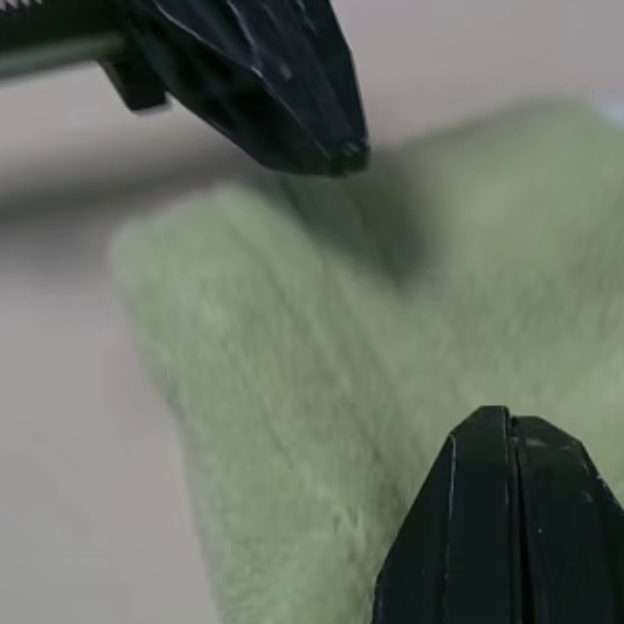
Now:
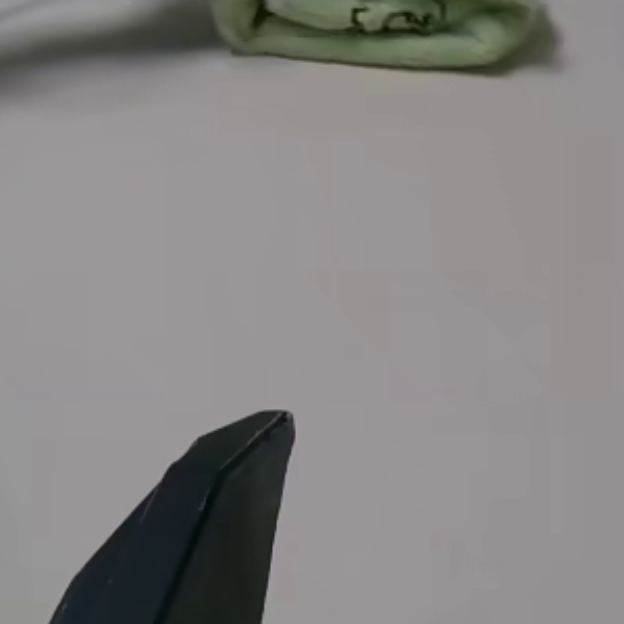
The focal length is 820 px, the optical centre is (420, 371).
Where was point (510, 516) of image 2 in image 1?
out of view
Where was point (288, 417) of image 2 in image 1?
on the gripper
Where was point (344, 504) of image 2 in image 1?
out of view
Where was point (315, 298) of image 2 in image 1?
hidden
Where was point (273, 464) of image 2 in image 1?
on the gripper
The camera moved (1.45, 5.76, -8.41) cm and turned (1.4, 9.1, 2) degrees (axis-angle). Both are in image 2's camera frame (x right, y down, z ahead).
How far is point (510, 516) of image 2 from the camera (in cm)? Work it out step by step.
In image 1: out of view, so can't triangulate
Depth: about 20.1 cm
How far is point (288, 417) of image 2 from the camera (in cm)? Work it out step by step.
In image 1: it moves with the camera, so can't triangulate
Depth: about 11.9 cm
